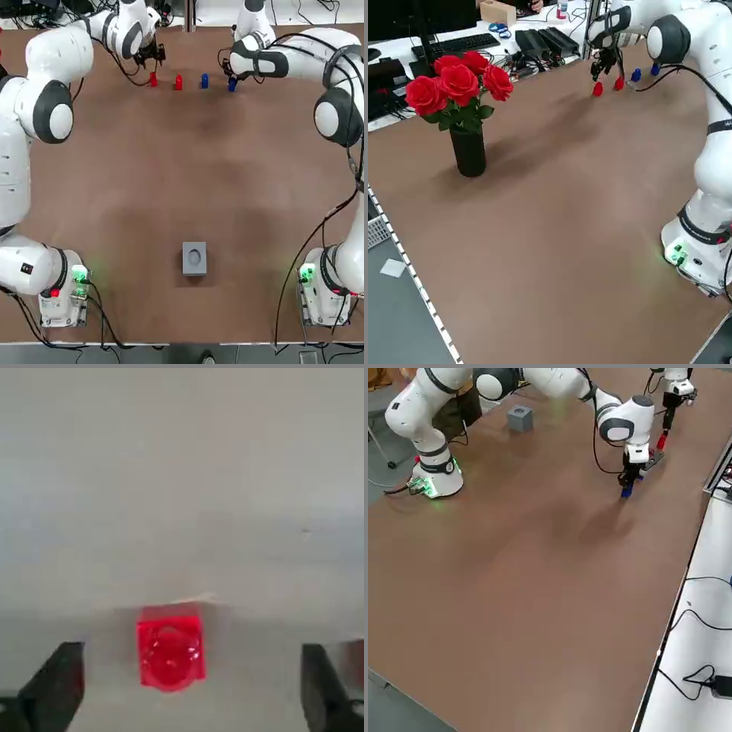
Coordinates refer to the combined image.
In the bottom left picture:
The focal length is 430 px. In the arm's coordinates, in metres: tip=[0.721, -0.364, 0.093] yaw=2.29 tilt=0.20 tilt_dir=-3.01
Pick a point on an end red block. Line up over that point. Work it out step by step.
End red block: pixel (172, 652)
Spot straight below the gripper: (189, 626)
Error right in the picture: about -0.009 m
Error up in the picture: about -0.010 m
Picture right, in the arm's axes = (cos(yaw), sin(yaw)) = (cos(2.29), sin(2.29)) = (-0.659, 0.752)
Picture up, in the arm's axes = (-sin(yaw), cos(yaw)) = (-0.752, -0.659)
Move = error right * picture right + error up * picture up = -0.009 * (-0.659, 0.752) + (-0.010) * (-0.752, -0.659) = (0.013, 0.000) m
Goal = tip + move = (0.721, -0.364) + (0.013, 0.000) = (0.734, -0.364) m
Length of the move = sqrt(0.013^2 + 0.000^2) = 0.013 m
Lined up before moving (within 0.02 m)? 0.013 < 0.02, so yes
